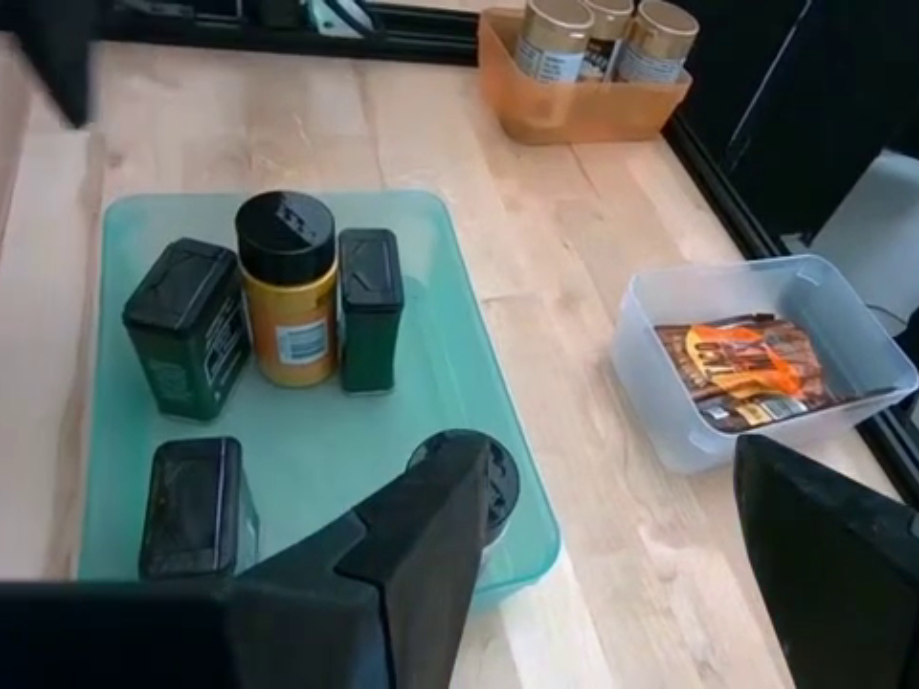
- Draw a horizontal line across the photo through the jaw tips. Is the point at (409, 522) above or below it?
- Below.
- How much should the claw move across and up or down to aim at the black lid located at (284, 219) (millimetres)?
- Left 139 mm, up 10 mm.
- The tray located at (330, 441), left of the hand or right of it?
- Left.
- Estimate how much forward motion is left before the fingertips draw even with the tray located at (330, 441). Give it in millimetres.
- 213 mm.
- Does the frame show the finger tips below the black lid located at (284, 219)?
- Yes.
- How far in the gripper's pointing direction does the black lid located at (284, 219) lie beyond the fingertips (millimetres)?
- 199 mm.
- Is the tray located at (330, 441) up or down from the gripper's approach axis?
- Down.
